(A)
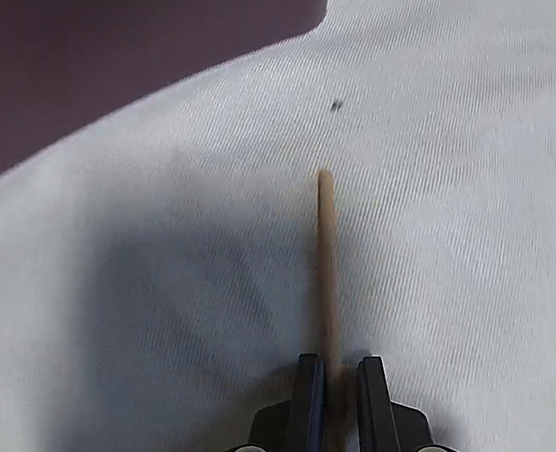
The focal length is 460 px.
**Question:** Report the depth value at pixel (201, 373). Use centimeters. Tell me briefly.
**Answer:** The depth is 12.1 cm.

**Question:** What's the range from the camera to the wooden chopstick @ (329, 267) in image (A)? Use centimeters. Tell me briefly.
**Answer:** That's 12.9 cm.

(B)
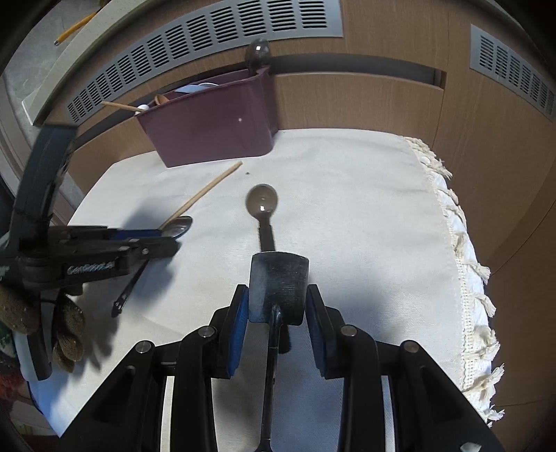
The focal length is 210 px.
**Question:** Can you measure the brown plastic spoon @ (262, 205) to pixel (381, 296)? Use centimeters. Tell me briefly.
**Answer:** Somewhere around 13.3 cm.

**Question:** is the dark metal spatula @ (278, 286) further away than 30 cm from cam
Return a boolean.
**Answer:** false

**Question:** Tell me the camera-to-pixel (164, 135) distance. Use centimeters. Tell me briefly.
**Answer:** Maybe 24.2 cm.

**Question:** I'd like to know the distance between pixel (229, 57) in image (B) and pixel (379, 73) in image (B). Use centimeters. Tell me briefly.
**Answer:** About 20.4 cm apart.

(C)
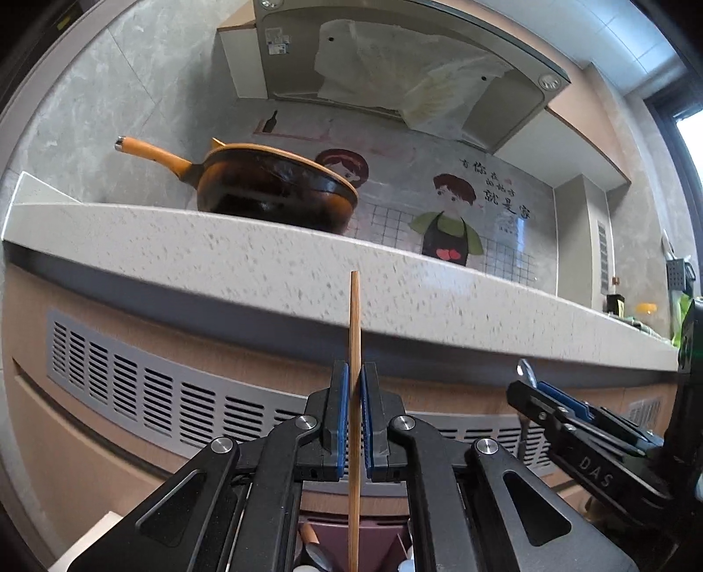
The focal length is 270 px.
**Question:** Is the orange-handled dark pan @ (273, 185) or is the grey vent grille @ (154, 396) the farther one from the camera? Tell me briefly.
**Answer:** The orange-handled dark pan is deeper.

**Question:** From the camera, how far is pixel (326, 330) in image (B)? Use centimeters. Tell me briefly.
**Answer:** It's 7.8 cm away.

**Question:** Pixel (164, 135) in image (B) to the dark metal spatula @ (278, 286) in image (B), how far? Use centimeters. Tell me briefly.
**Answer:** Around 26.3 cm.

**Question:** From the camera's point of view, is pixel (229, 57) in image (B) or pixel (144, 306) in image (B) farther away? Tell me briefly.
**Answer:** Pixel (229, 57) in image (B).

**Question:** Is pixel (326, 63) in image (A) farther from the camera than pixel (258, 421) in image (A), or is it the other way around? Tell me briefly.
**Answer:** pixel (326, 63) in image (A)

